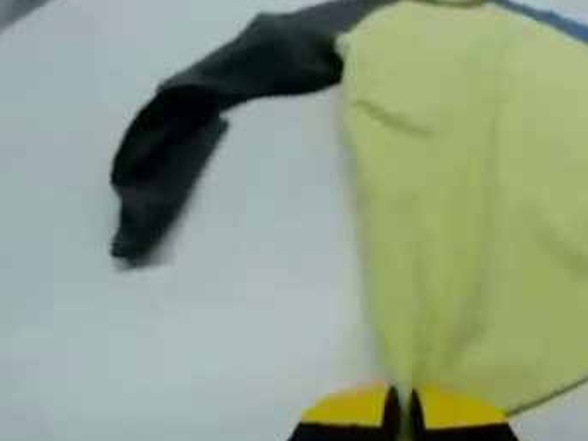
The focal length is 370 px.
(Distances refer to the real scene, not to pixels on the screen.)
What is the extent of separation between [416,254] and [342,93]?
14.0 centimetres

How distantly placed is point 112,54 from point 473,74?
0.369 metres

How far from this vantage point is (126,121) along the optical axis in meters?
0.259

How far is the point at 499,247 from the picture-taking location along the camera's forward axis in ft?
0.475

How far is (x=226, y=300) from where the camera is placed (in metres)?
0.163

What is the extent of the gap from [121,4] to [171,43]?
28.3cm

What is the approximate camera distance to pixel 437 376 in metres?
0.117

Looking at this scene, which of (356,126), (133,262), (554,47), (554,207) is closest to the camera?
(554,207)

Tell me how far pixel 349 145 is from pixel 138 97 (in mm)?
189

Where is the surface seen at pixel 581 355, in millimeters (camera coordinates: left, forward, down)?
(-117, 111, 58)

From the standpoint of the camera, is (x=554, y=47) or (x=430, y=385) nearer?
(x=430, y=385)

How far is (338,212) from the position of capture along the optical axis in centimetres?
18.2

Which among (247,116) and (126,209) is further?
(247,116)

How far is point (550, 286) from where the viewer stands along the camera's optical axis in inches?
5.14

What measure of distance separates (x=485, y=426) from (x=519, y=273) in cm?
8.7

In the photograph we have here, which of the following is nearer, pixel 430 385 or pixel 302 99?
pixel 430 385

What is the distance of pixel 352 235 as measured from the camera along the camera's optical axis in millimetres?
173

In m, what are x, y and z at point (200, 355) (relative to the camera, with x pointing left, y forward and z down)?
(0.043, 0.149, 0.057)

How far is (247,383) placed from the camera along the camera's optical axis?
5.51 inches

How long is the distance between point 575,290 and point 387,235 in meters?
0.092

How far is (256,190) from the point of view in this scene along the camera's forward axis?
199mm

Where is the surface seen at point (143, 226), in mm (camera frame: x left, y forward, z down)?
(80, 183, 3)

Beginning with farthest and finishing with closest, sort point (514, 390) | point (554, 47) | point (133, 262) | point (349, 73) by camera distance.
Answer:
point (554, 47)
point (349, 73)
point (133, 262)
point (514, 390)
